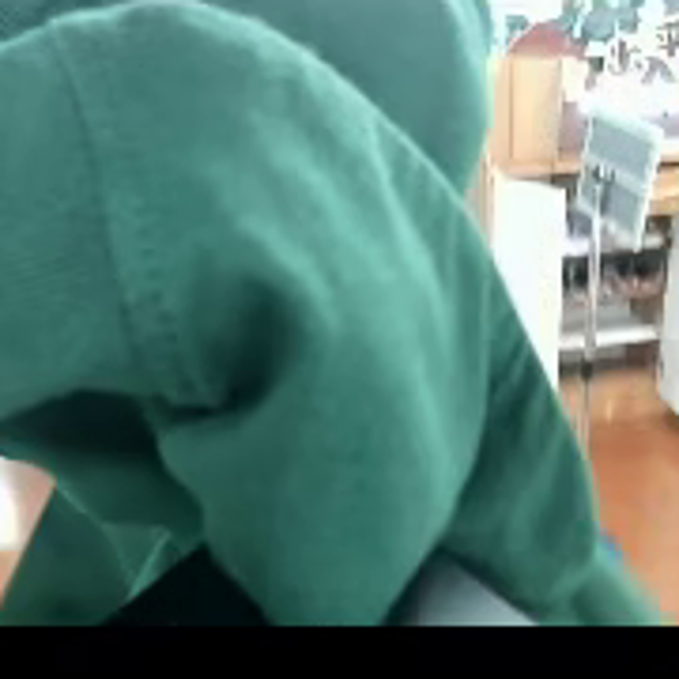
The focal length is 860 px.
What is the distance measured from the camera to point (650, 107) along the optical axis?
252.2 centimetres

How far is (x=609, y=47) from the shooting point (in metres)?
2.467

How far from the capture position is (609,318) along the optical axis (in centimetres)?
270.7

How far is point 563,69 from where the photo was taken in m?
2.459

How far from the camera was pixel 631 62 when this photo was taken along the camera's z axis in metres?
2.490

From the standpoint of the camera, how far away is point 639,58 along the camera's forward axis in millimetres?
2488

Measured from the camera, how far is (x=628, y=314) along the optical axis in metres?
2.712

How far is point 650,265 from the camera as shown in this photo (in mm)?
2655

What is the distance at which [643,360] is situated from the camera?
2754 millimetres
